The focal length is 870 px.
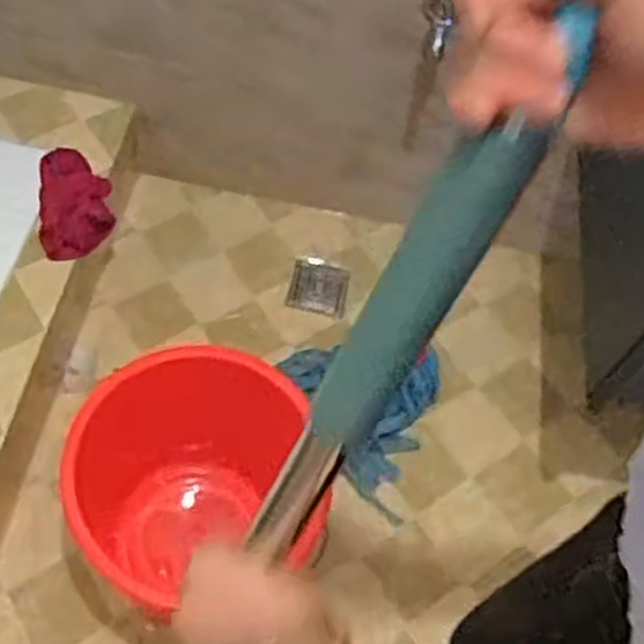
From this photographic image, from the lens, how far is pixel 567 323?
4.435 feet

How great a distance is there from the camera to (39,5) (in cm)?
119.8

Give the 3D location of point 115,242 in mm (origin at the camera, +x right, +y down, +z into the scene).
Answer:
(-348, -137, 1423)

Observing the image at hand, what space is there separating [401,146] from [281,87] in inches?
9.83

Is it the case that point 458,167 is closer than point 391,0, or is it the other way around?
point 458,167

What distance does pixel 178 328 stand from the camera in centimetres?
136.9

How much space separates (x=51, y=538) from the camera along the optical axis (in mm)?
1206

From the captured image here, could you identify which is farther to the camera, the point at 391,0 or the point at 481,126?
the point at 391,0

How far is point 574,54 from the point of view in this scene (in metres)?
0.302

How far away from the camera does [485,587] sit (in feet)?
4.055

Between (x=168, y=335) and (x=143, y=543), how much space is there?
1.028ft

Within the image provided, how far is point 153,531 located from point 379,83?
27.43 inches

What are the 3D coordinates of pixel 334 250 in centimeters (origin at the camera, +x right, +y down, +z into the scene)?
(1.8, -12.8, 147.2)

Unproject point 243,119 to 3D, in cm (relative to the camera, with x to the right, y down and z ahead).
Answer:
(-11.8, -30.3, 125.4)

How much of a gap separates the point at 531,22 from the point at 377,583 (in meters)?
1.020

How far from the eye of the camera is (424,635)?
1188 mm

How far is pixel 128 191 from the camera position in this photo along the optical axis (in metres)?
1.480

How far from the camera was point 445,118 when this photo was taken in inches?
52.08

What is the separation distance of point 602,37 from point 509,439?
1102 millimetres

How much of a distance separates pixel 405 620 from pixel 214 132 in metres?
0.727
